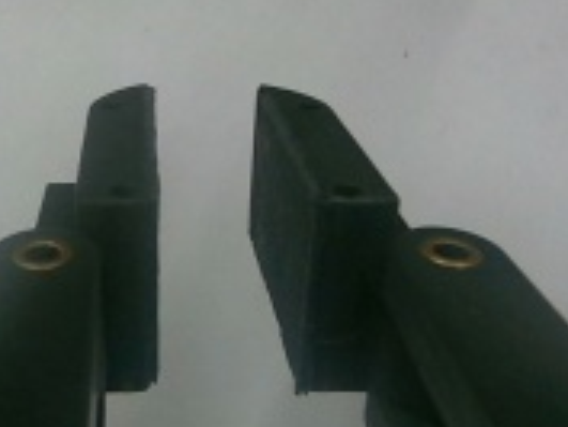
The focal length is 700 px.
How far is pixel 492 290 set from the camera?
74 mm

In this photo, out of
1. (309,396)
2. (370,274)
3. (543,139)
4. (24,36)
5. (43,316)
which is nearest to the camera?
(43,316)

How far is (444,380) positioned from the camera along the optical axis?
0.07m

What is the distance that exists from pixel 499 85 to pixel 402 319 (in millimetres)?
114

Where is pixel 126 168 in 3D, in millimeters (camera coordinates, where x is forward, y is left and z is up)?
(83, 19, 5)

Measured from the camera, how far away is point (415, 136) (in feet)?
0.56

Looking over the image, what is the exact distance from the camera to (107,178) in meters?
0.08

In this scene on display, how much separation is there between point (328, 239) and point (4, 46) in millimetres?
153

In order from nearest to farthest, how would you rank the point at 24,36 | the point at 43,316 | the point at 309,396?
the point at 43,316
the point at 309,396
the point at 24,36

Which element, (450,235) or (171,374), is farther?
(171,374)

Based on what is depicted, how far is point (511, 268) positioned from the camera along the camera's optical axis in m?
0.08

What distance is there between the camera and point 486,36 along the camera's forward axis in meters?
0.18

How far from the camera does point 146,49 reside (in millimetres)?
189

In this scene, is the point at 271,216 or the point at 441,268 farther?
the point at 271,216

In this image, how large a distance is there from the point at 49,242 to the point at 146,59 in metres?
0.12

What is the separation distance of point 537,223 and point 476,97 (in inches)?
1.34

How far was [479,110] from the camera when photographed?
0.565 ft

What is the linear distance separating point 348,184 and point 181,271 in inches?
3.34

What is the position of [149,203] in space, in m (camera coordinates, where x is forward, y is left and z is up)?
(0.077, 0.015, 0.001)

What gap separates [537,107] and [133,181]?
4.74 inches

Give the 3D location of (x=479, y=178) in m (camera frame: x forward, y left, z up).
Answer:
(0.165, -0.042, 0.008)

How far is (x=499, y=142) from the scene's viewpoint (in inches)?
6.62

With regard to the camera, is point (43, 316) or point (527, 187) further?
point (527, 187)
